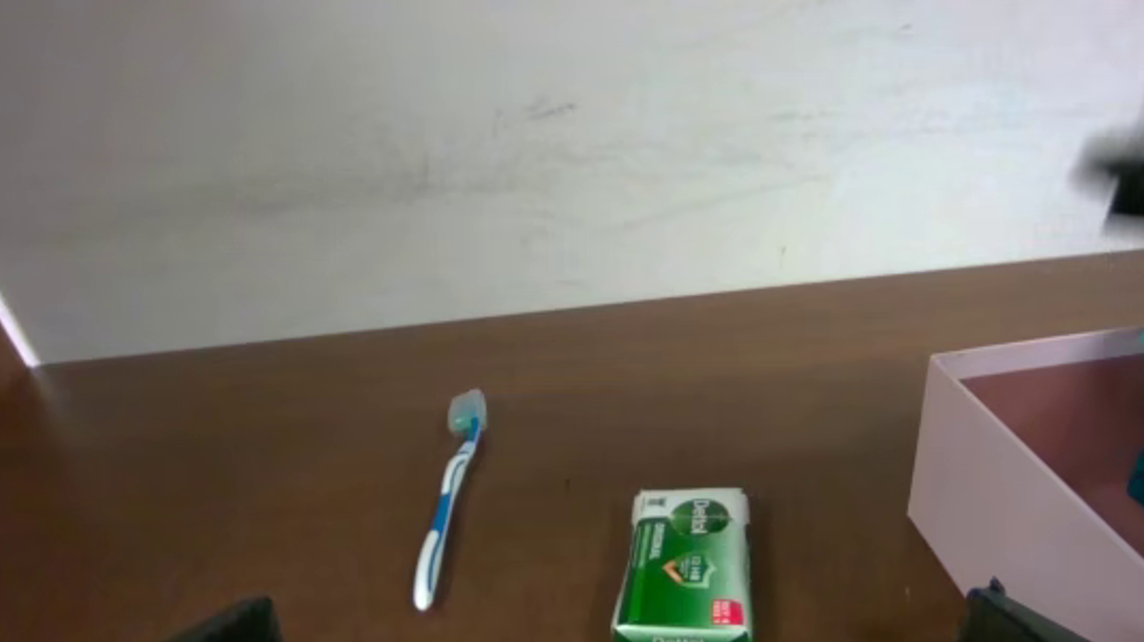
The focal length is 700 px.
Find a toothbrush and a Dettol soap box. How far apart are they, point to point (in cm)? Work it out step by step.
Toothbrush: at (468, 418), depth ≈ 46.0 cm
Dettol soap box: at (682, 613), depth ≈ 28.0 cm
Gap in the image plane ≈ 14.5 cm
Depth gap = 46.0 − 28.0 = 18.0 cm
Distance = √(gap in the image plane² + depth gap²) = √(14.5² + 18.0²) = 23.1 cm
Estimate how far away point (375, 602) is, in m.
0.339
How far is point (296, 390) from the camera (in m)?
0.550
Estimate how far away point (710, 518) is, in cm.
32.3
